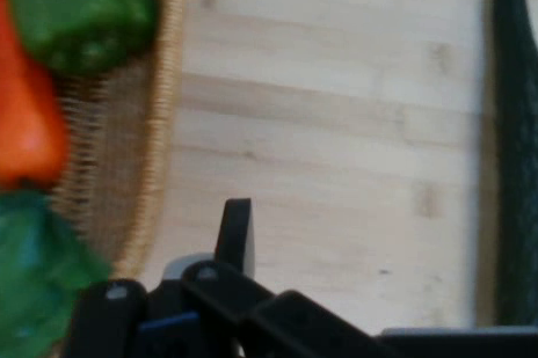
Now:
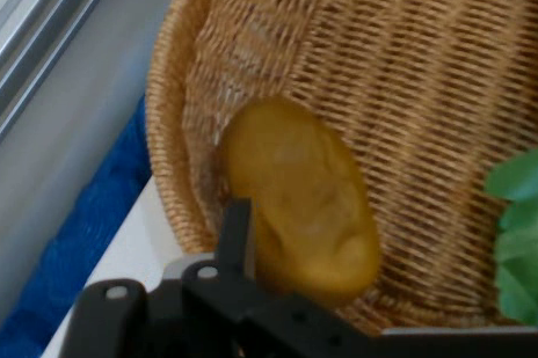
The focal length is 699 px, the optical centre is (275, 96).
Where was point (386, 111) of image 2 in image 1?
out of view
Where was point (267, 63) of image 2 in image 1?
out of view
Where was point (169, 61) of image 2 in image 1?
out of view
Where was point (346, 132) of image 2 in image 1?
out of view
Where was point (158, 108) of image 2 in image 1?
out of view
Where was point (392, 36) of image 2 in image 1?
out of view
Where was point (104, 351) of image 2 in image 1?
on the gripper
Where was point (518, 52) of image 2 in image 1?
out of view
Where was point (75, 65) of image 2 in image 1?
out of view
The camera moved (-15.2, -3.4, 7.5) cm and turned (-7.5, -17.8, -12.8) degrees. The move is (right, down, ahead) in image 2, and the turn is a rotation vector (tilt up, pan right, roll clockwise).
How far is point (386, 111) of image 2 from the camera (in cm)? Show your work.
Same point in image 1: out of view, so can't triangulate
Estimated depth ≈ 34.2 cm
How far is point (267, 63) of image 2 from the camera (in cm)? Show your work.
Same point in image 1: out of view, so can't triangulate
Estimated depth ≈ 35.0 cm
